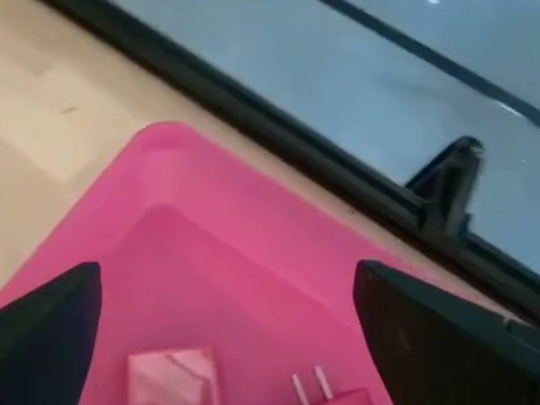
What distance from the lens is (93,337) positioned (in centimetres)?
9.5

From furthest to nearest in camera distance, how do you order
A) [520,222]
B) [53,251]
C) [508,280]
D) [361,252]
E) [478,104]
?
[478,104] → [520,222] → [508,280] → [361,252] → [53,251]

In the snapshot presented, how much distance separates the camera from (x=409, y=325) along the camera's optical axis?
9.1cm

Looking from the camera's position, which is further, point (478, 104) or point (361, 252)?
point (478, 104)

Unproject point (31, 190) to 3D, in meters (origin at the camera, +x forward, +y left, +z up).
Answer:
(0.256, 0.138, 0.007)

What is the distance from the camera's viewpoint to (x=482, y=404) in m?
0.074

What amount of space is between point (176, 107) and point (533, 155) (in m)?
1.399

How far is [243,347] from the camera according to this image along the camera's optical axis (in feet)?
0.827

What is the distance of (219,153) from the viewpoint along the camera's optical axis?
224mm

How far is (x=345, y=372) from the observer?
0.262m

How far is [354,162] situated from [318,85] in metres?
1.088

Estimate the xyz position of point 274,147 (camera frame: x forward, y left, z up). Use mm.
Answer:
(311, -1, 35)

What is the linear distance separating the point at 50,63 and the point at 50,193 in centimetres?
9.7

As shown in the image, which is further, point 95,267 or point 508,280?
point 508,280

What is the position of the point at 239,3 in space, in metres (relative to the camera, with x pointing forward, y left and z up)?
(1.394, 0.093, 0.584)

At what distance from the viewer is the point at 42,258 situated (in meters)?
0.183

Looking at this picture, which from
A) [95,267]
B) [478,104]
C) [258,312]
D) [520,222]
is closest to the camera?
[95,267]

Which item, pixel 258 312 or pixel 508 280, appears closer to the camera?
pixel 258 312

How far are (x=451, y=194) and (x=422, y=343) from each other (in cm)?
22.3

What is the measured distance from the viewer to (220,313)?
25.6 centimetres

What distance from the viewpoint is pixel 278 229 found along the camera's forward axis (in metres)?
0.251

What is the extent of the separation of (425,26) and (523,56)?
0.338 metres

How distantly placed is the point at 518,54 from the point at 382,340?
1.827 m
